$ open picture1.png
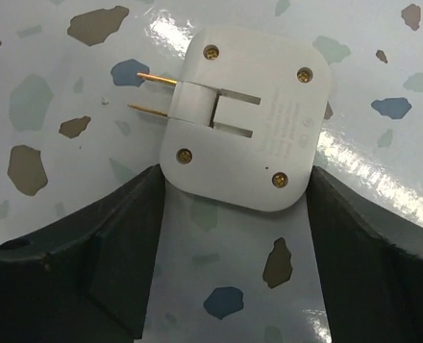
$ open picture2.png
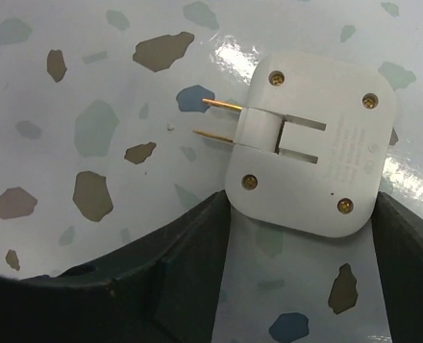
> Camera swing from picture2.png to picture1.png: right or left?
right
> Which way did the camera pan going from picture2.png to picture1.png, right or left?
right
